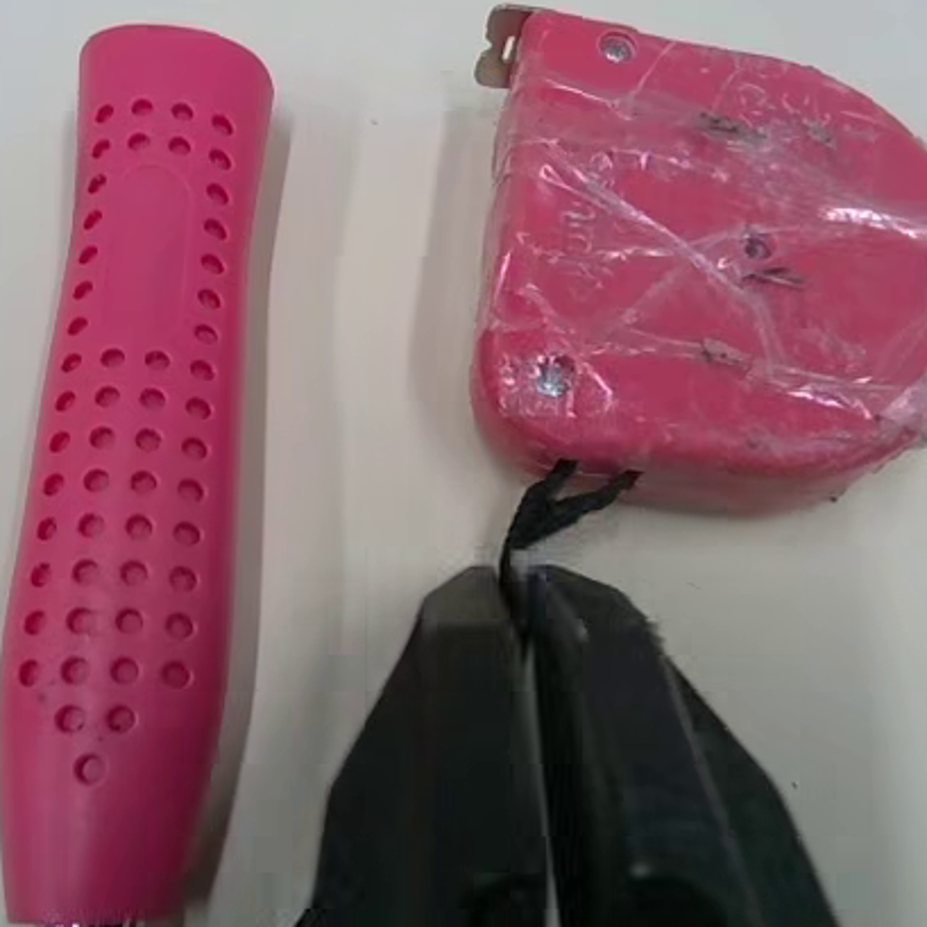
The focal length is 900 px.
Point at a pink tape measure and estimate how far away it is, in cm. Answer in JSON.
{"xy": [724, 282], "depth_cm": 10.4}
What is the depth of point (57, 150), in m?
0.12
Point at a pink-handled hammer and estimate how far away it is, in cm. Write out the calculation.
Location: (132, 488)
Endpoints: (21, 531), (233, 552)
Size in pixels = √((233 - 21)² + (552 - 531)²) = 213 px
Actual size ≈ 2.3 cm
Depth = focal length · actual size / size in pixels = 900 · 2.3 / 213 = 9.7 cm
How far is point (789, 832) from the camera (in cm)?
6.5
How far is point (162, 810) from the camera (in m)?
0.09
